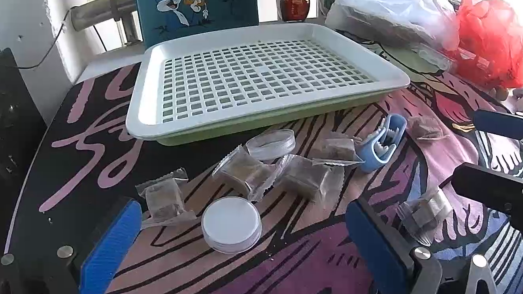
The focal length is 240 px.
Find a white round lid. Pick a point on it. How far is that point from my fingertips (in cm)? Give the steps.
Where the fingertips would meet: pixel (242, 192), depth ≈ 13.1 cm
White round lid: pixel (231, 220), depth ≈ 14.8 cm
Ahead = object depth - fingertip depth = 14.8 - 13.1 = 1.7 cm
Right of the fingertips ≈ -0.7 cm
Down from the fingertips ≈ 2.3 cm
Total distance = sqrt(ahead^2 + right^2 + down^2) = sqrt(1.7^2 + (-0.7)^2 + 2.3^2) = 2.9 cm
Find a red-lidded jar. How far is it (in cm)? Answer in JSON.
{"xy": [292, 0], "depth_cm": 53.5}
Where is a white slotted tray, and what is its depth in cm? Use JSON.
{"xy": [200, 86], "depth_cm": 29.0}
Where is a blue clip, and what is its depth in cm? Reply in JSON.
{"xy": [376, 150], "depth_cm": 18.0}
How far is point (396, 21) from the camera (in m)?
0.391
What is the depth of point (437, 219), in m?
0.121
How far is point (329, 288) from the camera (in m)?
0.115
